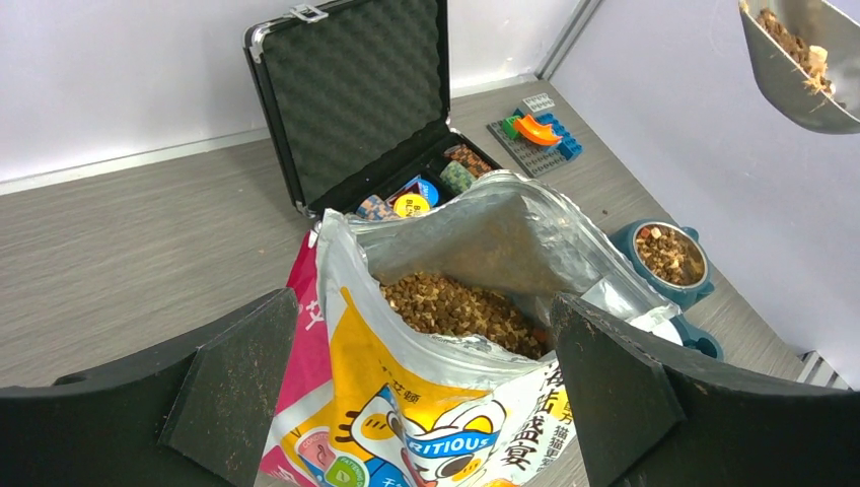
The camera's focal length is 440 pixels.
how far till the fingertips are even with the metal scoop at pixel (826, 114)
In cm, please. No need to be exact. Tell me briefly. Looks like 17 cm.
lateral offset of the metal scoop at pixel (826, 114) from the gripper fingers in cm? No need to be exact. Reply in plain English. 27 cm to the right to line up with the metal scoop at pixel (826, 114).
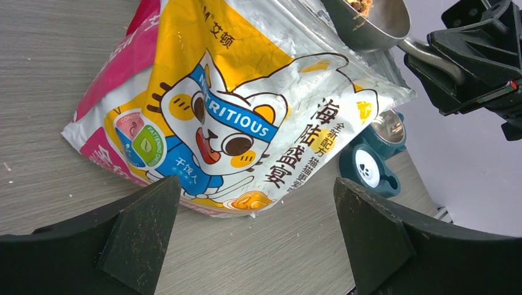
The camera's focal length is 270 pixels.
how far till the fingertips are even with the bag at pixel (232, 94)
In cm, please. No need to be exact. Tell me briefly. Looks like 6 cm.
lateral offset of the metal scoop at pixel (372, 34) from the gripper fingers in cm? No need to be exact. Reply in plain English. 9 cm to the right to line up with the metal scoop at pixel (372, 34).
